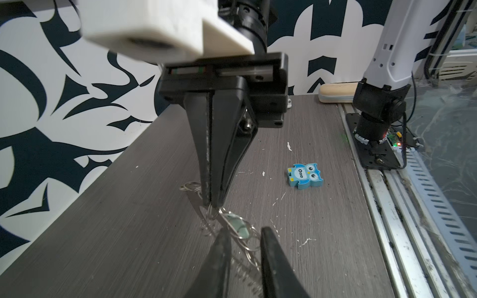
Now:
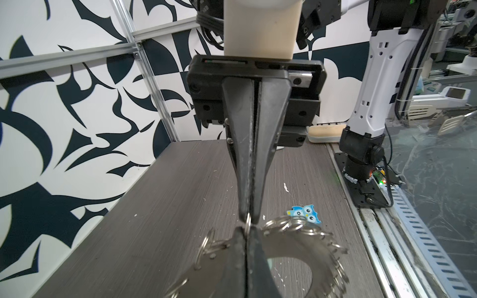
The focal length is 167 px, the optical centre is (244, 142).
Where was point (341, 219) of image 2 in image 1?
[345, 178]
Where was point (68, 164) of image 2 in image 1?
[66, 112]
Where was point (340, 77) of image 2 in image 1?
[363, 24]
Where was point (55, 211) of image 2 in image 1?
[58, 158]
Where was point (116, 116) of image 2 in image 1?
[112, 66]
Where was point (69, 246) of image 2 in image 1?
[76, 190]
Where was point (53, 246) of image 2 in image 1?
[60, 189]
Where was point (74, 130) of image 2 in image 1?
[67, 76]
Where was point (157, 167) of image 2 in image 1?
[159, 124]
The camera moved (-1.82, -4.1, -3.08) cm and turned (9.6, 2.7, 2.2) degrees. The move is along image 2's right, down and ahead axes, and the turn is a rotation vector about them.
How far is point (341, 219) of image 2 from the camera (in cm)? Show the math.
Same point in image 1: (345, 178)
Lens distortion: small, but non-square pixels can throw off triangulation
Depth by eye ≈ 38.8 cm
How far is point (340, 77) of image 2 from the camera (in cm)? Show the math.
Same point in image 1: (363, 24)
Lens distortion: small, but non-square pixels can throw off triangulation
Depth by eye ≈ 63.2 cm
